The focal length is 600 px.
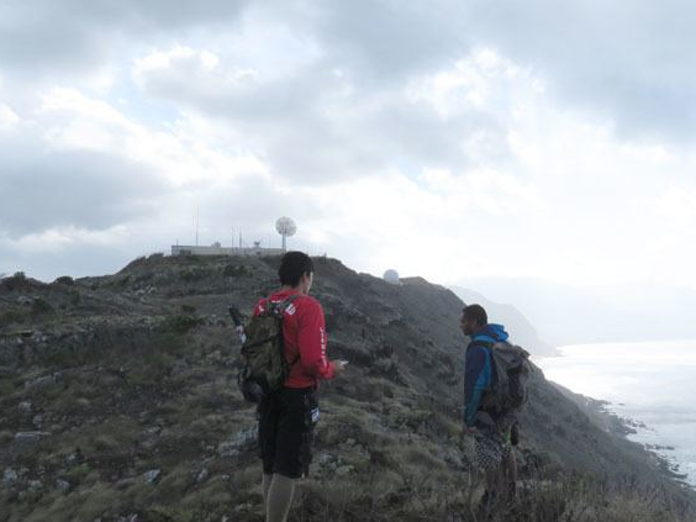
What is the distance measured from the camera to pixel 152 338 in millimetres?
17933

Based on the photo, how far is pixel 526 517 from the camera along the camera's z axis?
451cm

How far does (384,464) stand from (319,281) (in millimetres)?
26412

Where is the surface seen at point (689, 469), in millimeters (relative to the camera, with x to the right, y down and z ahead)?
(28788, 17627, 49705)

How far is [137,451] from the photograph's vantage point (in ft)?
35.0

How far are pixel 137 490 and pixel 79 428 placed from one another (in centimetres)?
379

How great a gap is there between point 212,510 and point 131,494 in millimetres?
2566

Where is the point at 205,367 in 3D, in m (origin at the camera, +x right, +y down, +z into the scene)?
(-3.72, 2.78, 15.66)

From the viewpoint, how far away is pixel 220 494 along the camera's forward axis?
7681 mm

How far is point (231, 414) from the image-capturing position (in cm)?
1180

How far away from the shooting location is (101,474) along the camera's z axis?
32.4 feet

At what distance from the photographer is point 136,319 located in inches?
797

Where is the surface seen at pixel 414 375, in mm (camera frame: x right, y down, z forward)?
(2854, 4980, 25775)

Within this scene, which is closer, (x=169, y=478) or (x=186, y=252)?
(x=169, y=478)

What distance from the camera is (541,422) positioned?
1339 inches

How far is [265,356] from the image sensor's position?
14.0ft

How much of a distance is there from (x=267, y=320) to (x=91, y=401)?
36.1 ft

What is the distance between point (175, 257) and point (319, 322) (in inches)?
1432

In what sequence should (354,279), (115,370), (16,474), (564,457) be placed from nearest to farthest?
(16,474)
(115,370)
(564,457)
(354,279)

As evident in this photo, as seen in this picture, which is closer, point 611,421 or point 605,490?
point 605,490

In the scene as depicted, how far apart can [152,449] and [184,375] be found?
4412mm

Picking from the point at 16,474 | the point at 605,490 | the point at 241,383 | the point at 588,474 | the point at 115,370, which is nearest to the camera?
the point at 241,383
